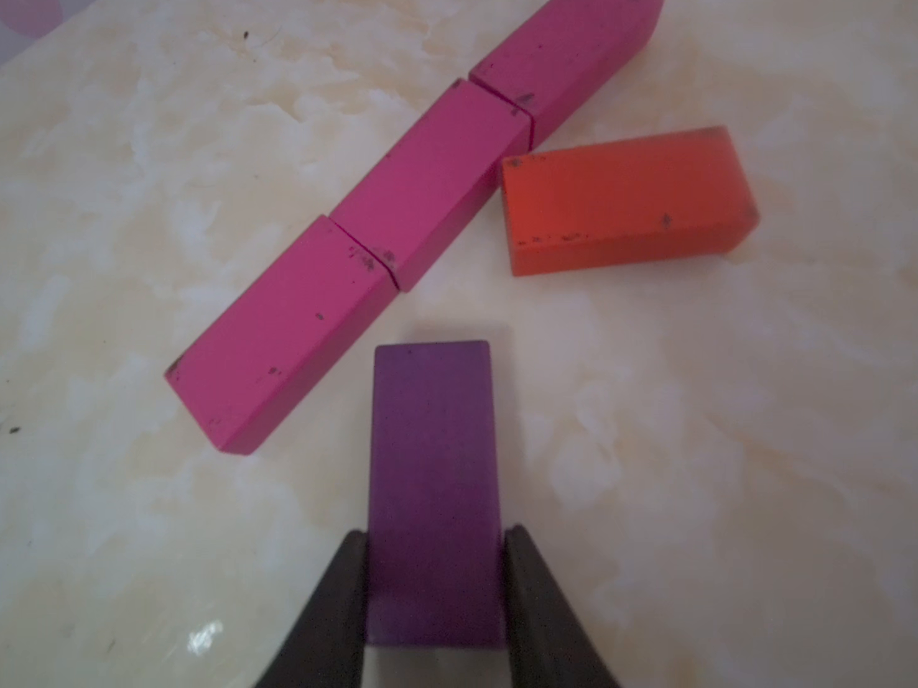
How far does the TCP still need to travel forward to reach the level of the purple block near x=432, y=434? approx. 1.1 centimeters
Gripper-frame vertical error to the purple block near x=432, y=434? 2.3 centimeters up
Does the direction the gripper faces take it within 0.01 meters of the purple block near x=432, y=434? no
